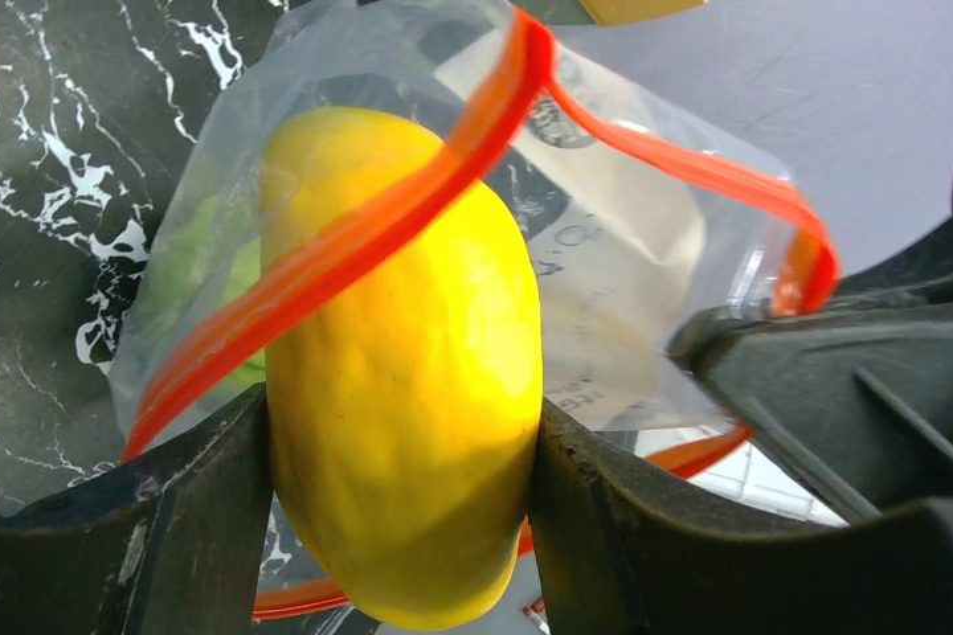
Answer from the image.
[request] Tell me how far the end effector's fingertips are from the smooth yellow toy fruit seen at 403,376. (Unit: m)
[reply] 0.047 m
